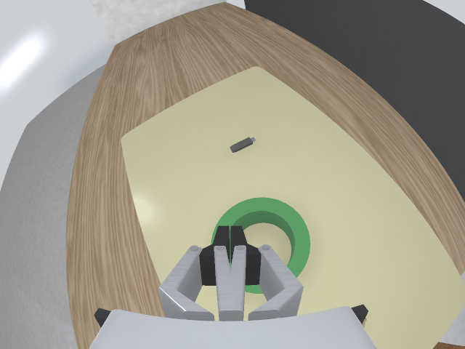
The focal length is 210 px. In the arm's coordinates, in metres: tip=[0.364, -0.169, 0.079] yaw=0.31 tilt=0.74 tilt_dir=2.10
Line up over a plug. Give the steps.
Plug: at (242, 145)
Spot straight below the gripper: (248, 258)
Error right in the picture ≈ 0.000 m
Error up in the picture ≈ 0.178 m
Picture right, in the arm's axes = (cos(yaw), sin(yaw)) = (cos(0.31), sin(0.31)) = (0.952, 0.305)
Picture up, in the arm's axes = (-sin(yaw), cos(yaw)) = (-0.305, 0.952)
Move = error right × picture right + error up × picture up = 0.000 × (0.952, 0.305) + 0.178 × (-0.305, 0.952) = (-0.054, 0.169) m
Target = tip + move = (0.364, -0.169) + (-0.054, 0.169) = (0.310, 0.000) m
Distance to move = √((-0.054)² + 0.169²) = 0.177 m
Already lined up (within 0.02 m)? 0.177 ≥ 0.02, so no
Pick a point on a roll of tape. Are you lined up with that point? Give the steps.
Roll of tape: at (274, 217)
Spot straight below the gripper: (248, 258)
Error right in the picture ≈ 0.037 m
Error up in the picture ≈ 0.043 m
Picture right, in the arm's axes = (cos(yaw), sin(yaw)) = (cos(0.31), sin(0.31)) = (0.952, 0.305)
Picture up, in the arm's axes = (-sin(yaw), cos(yaw)) = (-0.305, 0.952)
Move = error right × picture right + error up × picture up = 0.037 × (0.952, 0.305) + 0.043 × (-0.305, 0.952) = (0.022, 0.052) m
Target = tip + move = (0.364, -0.169) + (0.022, 0.052) = (0.386, -0.117) m
Distance to move = √(0.022² + 0.052²) = 0.056 m
Lined up (within 0.02 m)? 0.056 ≥ 0.02, so no
